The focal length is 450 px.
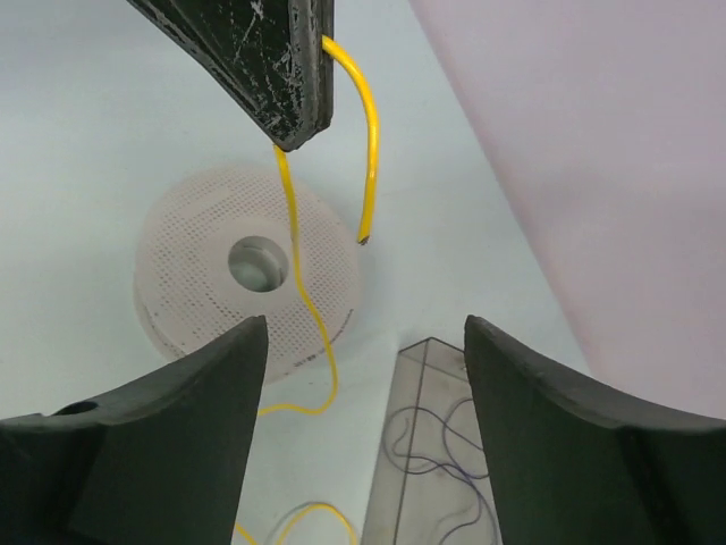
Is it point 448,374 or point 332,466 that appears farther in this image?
point 448,374

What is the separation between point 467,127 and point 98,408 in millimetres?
735

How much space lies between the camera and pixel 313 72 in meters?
0.106

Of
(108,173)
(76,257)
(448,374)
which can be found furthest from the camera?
(448,374)

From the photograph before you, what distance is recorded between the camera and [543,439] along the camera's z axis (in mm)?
80

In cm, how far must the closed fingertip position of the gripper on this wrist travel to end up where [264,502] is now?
31.2

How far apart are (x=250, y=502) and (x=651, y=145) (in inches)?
23.32

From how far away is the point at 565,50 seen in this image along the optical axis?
1.953 ft

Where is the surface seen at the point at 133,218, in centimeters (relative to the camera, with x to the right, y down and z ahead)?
(-22.5, -5.4, 42.3)

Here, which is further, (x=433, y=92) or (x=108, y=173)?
(x=433, y=92)

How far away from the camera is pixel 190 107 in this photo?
497mm

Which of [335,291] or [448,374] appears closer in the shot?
[335,291]

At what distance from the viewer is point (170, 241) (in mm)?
366

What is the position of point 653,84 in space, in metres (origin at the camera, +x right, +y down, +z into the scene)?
(0.340, -0.227, 0.521)

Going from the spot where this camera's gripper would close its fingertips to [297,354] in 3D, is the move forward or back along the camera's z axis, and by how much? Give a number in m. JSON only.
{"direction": "forward", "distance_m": 0.233}

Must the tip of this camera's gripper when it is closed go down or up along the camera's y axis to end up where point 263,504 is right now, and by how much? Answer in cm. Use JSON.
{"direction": "down", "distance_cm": 18.4}

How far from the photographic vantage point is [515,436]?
0.096 m

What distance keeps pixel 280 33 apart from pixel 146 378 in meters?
0.081

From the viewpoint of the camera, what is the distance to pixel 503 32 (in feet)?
2.179

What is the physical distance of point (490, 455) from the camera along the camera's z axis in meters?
0.116

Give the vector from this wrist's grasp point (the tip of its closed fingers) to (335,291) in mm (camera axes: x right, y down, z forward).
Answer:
(-30, -2, 272)

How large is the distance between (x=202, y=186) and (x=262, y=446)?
241 millimetres

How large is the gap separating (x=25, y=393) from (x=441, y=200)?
512 millimetres

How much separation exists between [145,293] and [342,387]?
213 millimetres

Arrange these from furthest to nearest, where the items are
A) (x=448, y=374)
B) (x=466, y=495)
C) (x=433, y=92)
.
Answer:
(x=433, y=92) > (x=448, y=374) > (x=466, y=495)

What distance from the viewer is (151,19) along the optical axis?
102 mm

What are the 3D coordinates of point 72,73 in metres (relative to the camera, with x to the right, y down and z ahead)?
(-0.302, -0.206, 0.447)
